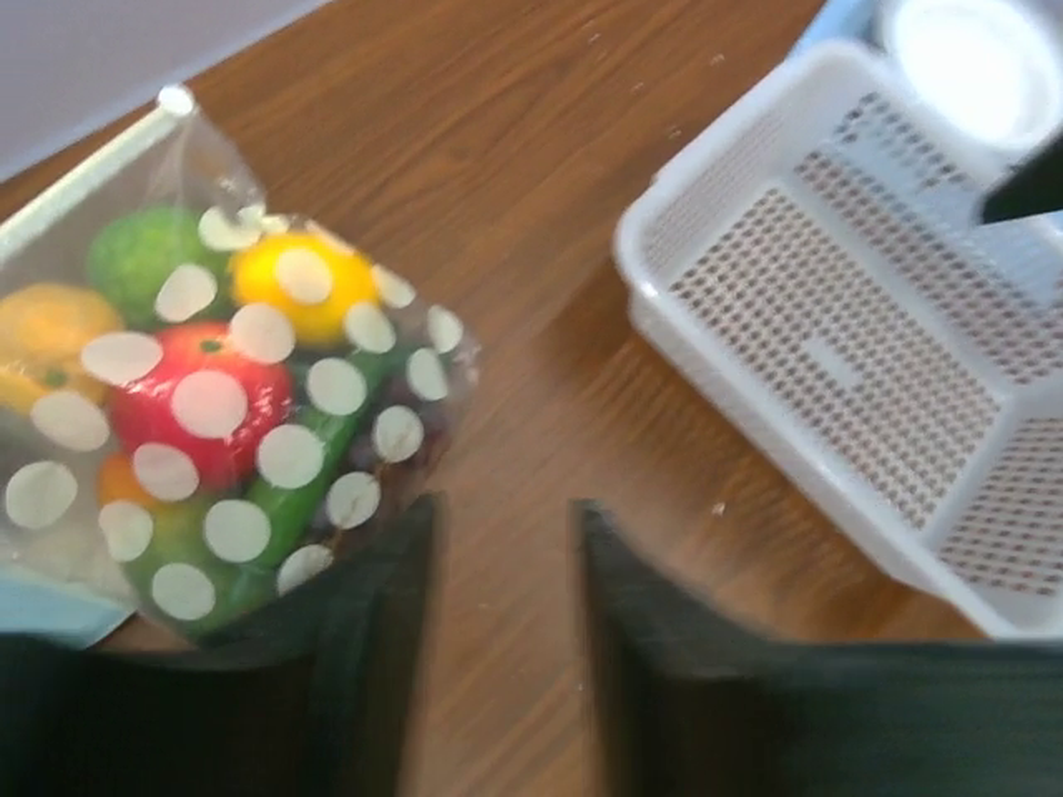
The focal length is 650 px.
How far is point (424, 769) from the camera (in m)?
0.077
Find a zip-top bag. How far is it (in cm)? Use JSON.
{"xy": [233, 415], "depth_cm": 28.7}
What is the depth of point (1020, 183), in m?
0.289
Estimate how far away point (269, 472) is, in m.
0.294
